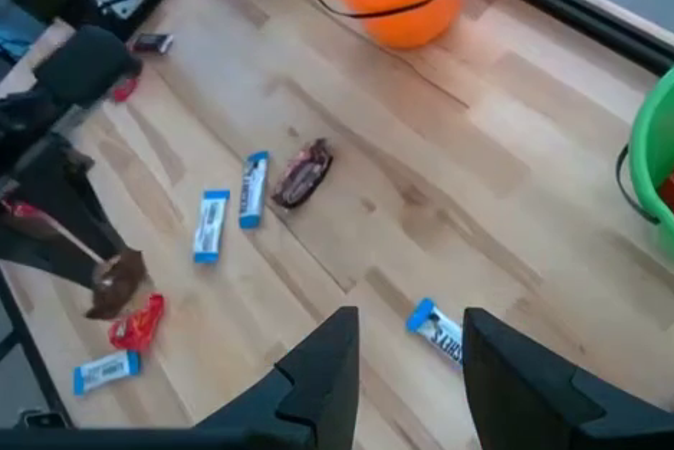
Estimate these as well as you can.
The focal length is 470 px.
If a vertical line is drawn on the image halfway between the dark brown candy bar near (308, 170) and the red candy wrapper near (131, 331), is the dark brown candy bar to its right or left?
Right

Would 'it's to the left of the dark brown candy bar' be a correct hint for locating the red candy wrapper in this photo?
Yes

